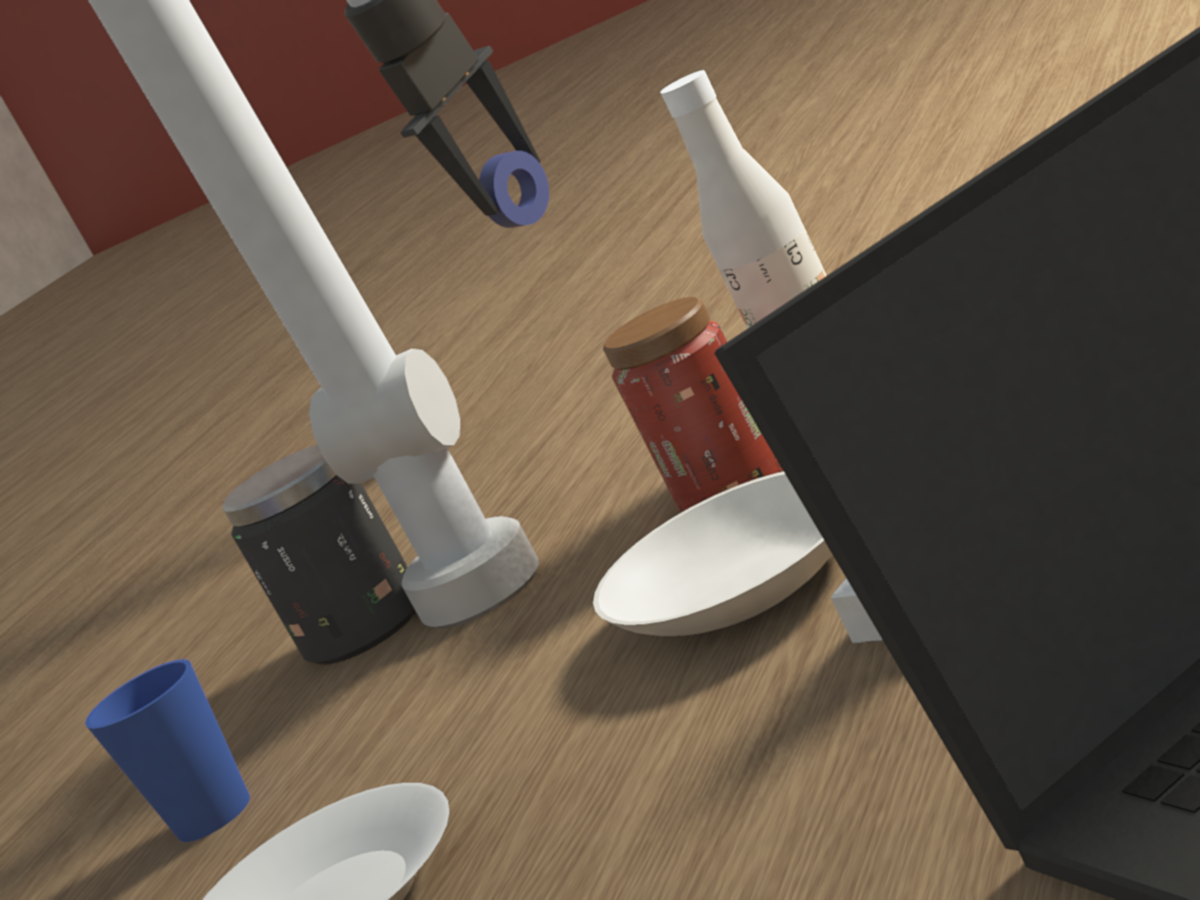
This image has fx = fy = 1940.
The bowl at 715,563 is at a depth of 43 inches.
The distance from the camera to the cup at 172,749 exceeds that to pixel 1123,308 by 13 inches.
The jar at 320,557 is at a depth of 48 inches.
The actual distance between the cup at 172,749 and pixel 1123,308 is close to 23 inches.
The Euclidean distance from pixel 292,259 to the jar at 320,557 measures 8 inches.
Of pixel 924,721 and pixel 675,380, the more distant from the viewpoint is pixel 675,380.
Relative to the camera, pixel 292,259 sits at a depth of 45 inches.
Pixel 438,195 is at a depth of 122 inches.
